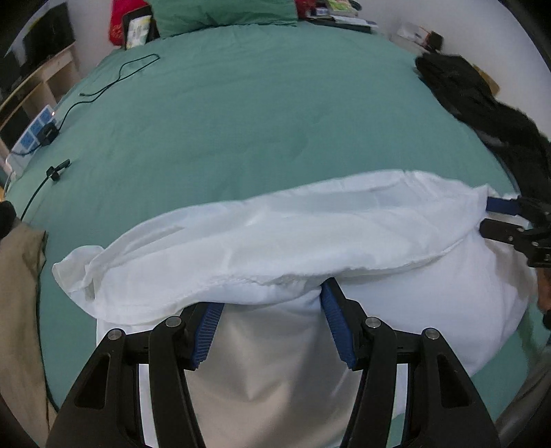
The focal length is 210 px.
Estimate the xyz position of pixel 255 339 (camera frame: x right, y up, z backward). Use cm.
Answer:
(-1.1, -7.2, -12.1)

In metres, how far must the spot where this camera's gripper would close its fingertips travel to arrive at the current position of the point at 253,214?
0.051

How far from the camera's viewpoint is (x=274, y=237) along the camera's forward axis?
13.3 cm

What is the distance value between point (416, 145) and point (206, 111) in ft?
0.958

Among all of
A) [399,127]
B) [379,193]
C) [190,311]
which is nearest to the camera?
[190,311]

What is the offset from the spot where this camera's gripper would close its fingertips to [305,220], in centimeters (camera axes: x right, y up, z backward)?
(2.2, 3.8, -1.2)

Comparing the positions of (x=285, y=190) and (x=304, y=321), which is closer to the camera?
(x=304, y=321)

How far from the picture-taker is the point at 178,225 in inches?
6.17

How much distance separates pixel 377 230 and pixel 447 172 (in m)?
0.201

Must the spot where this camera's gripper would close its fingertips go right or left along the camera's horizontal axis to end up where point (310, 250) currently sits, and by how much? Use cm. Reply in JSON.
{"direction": "right", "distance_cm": 2.2}

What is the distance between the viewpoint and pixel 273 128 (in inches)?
8.95

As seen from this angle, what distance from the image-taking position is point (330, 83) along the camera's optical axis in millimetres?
298

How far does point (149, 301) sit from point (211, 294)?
55mm

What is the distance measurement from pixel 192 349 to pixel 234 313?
58 millimetres

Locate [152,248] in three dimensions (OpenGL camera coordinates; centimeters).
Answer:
(-9.1, -1.8, -14.2)

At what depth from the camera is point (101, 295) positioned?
122 mm

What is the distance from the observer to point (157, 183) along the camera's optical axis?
18.9 centimetres

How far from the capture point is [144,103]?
269mm

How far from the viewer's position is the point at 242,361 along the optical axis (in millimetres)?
116

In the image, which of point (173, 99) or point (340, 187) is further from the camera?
point (173, 99)

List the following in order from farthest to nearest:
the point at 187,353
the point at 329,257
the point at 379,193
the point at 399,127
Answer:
the point at 399,127, the point at 379,193, the point at 329,257, the point at 187,353

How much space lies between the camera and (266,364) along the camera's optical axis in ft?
0.381

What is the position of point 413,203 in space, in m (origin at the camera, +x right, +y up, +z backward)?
(0.141, 0.021, -0.180)

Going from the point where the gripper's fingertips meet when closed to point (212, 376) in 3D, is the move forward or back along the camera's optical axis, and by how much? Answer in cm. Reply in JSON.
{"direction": "back", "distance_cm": 1.9}

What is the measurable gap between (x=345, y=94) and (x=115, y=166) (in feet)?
1.144

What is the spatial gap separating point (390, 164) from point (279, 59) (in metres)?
0.329
